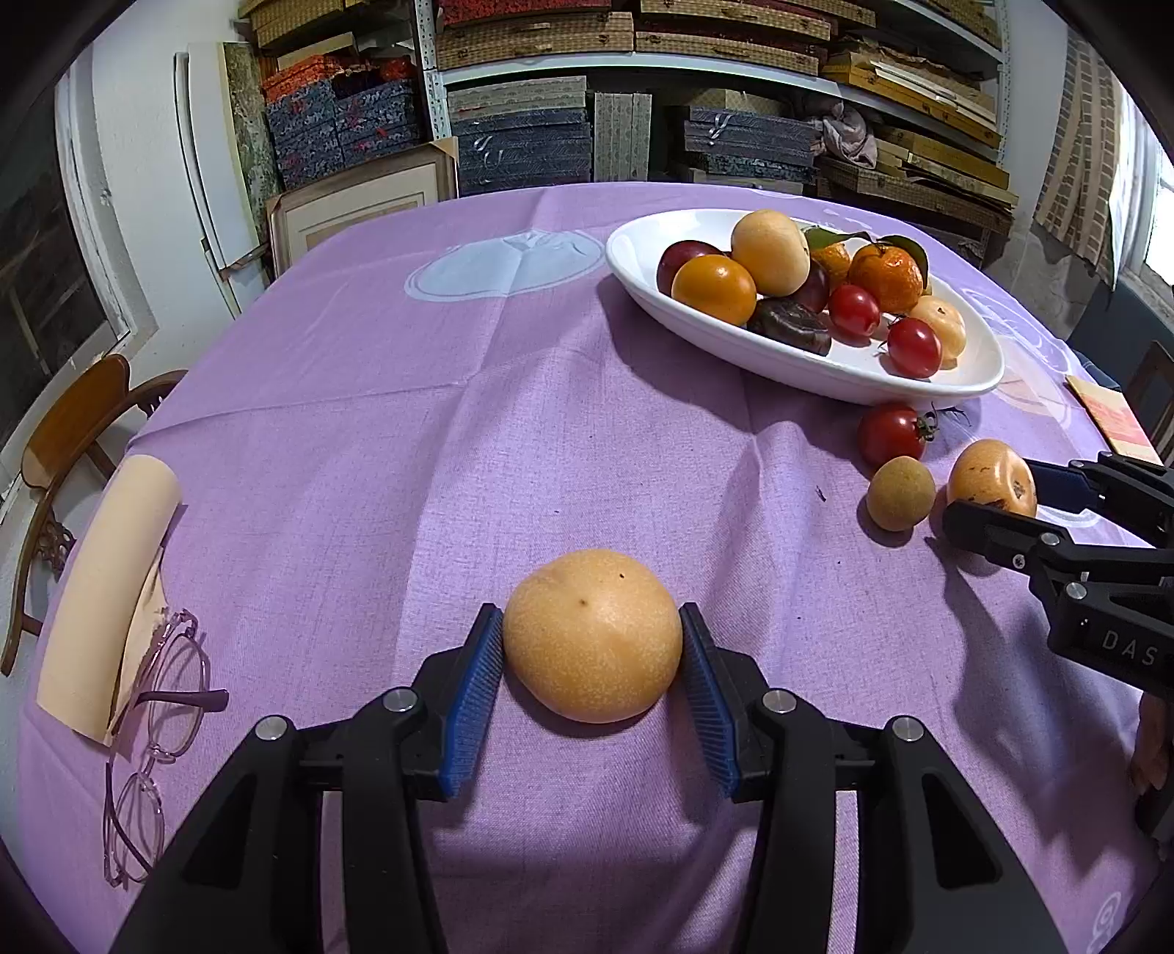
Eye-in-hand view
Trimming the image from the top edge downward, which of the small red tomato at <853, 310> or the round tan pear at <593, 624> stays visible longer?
The round tan pear

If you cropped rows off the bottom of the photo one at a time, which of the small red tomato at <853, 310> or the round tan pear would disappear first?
The round tan pear

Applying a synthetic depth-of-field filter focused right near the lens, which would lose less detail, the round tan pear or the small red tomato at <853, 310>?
The round tan pear

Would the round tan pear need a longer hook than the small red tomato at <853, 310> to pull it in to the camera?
No

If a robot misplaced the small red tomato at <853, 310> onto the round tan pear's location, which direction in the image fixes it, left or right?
Right

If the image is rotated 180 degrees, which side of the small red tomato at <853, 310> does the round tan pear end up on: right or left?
Right

